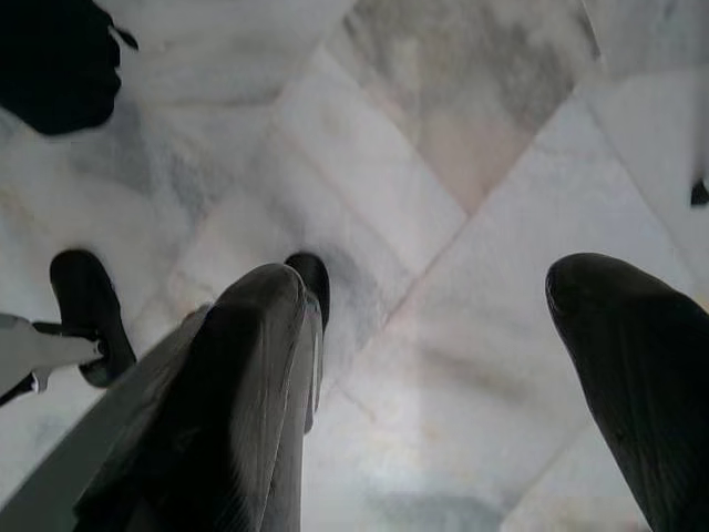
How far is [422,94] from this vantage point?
601mm

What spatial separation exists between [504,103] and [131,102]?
50.3cm

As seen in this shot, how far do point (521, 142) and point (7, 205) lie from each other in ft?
2.30

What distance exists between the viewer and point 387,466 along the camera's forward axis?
0.64 metres

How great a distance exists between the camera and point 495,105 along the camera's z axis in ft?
1.99

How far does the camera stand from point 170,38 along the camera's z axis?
588mm

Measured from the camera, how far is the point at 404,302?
2.032 ft

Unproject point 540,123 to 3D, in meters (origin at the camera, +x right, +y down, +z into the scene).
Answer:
(0.255, -0.186, 0.609)

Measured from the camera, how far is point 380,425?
0.63 meters

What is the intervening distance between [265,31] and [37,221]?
0.40m

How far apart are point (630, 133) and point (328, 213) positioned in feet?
1.42

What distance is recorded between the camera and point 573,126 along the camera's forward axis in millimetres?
611

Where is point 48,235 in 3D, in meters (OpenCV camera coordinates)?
(-0.414, -0.032, 0.601)

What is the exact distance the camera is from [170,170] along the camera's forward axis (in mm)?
601

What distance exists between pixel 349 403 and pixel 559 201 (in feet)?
1.34

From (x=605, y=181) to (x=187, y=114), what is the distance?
580mm

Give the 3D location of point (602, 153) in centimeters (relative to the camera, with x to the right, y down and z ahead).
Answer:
(34.5, -14.6, 61.5)

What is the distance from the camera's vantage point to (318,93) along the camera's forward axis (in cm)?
59.8
